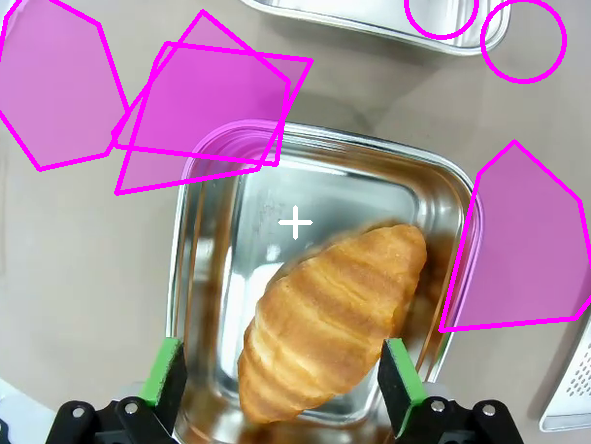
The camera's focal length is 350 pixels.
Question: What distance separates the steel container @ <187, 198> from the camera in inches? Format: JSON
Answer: {"answer_in": 5.8}

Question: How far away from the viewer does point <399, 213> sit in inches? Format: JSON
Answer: {"answer_in": 7.2}

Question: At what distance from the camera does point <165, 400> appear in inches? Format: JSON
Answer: {"answer_in": 3.9}

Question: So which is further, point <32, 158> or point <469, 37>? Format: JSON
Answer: {"answer": "point <32, 158>"}

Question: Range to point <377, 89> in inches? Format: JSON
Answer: {"answer_in": 7.0}

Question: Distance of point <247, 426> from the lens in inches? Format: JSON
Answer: {"answer_in": 7.6}

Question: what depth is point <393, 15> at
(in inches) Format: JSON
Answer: {"answer_in": 6.5}

